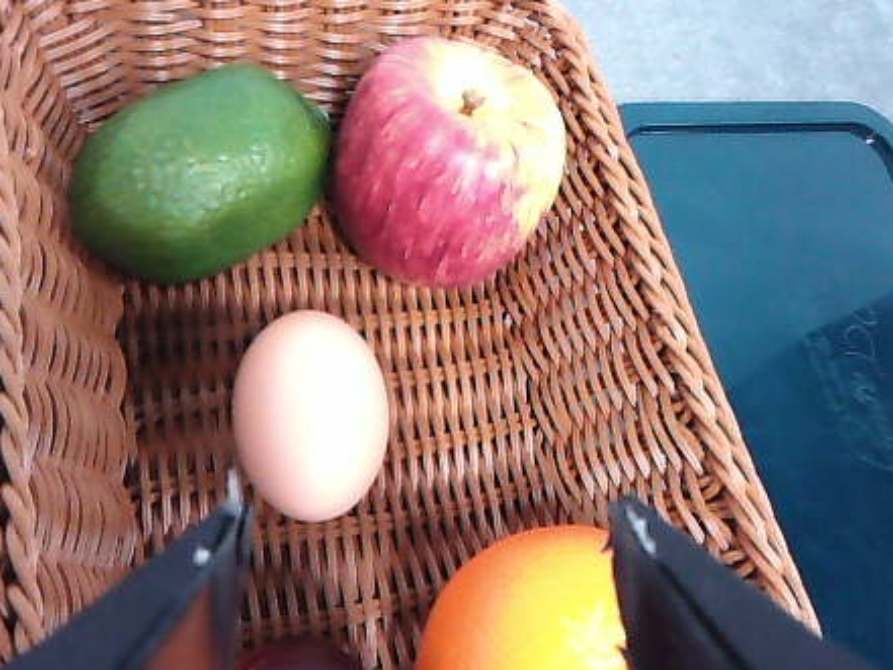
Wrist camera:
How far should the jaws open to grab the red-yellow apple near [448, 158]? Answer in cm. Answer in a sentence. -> The physical width of the red-yellow apple near [448, 158] comes out to 6.8 centimetres.
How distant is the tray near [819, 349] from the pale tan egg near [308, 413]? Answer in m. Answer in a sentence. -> Going straight from the pale tan egg near [308, 413] to the tray near [819, 349] covers 0.224 metres.
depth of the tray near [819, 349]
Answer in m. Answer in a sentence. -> In this image, the depth of the tray near [819, 349] is roughly 0.368 metres.
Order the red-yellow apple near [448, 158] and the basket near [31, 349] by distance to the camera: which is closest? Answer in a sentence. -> The red-yellow apple near [448, 158] and the basket near [31, 349] differ in depth, and the closer of them is the basket.
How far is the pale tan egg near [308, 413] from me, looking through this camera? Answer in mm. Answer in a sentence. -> From where the picture was taken, the pale tan egg near [308, 413] is about 243 millimetres away.
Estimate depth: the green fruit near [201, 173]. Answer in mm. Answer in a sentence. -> The camera sees the green fruit near [201, 173] at a depth of 251 millimetres.
